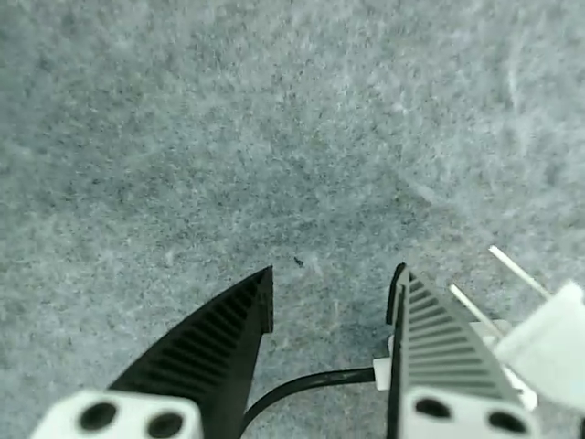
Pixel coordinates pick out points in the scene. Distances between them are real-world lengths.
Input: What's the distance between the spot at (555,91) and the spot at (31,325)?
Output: 20.8cm
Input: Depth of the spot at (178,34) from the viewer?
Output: 13.1cm
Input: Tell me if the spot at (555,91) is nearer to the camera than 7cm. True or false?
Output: false
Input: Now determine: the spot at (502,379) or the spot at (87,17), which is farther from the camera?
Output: the spot at (87,17)
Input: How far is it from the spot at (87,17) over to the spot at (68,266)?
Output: 8.8cm
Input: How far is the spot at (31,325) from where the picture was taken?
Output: 16.9cm
